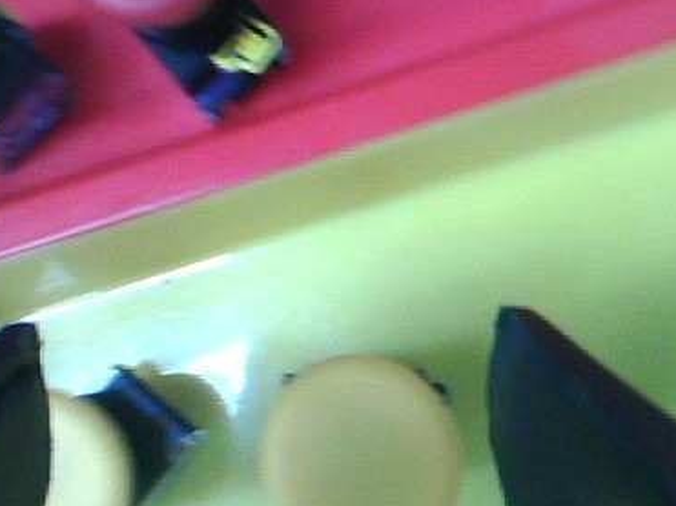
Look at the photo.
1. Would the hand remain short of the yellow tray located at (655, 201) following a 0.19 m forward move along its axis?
No
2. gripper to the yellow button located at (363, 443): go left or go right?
Going by the photo, right.
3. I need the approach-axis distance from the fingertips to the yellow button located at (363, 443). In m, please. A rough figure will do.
Estimated 0.04 m.
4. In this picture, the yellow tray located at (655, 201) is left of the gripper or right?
Looks like right.
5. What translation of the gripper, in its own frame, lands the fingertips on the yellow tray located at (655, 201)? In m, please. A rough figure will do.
It's 0.10 m to the right, 0.03 m down and 0.13 m forward in the gripper's frame.
